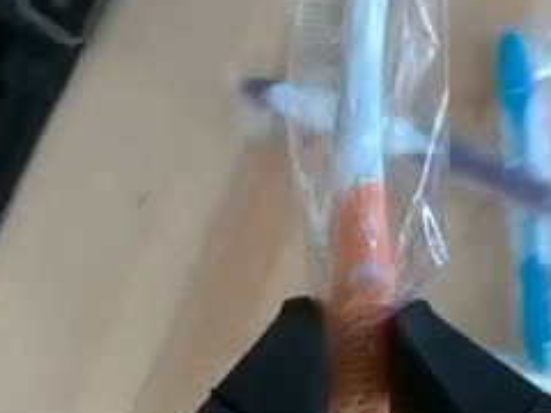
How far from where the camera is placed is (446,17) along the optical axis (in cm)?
25.6

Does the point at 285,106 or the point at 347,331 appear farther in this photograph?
the point at 285,106

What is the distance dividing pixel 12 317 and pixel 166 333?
0.06 meters

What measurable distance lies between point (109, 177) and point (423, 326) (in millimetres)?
191

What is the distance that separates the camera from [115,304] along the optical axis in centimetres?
26.3

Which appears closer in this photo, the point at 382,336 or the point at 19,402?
the point at 382,336

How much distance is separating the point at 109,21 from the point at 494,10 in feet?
0.45

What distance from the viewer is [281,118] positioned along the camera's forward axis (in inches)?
10.29

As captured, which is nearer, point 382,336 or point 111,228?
point 382,336

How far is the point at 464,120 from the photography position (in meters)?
0.26

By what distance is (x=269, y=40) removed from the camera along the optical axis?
0.26 m

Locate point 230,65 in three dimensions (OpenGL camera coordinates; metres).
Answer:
(-0.016, 0.050, -0.265)

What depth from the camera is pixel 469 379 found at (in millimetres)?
78

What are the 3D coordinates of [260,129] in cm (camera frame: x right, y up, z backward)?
(-0.5, 2.7, -26.2)

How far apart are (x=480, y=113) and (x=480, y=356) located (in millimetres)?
183

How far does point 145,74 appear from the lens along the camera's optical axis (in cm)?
26.8

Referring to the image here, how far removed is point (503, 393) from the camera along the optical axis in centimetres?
7.5
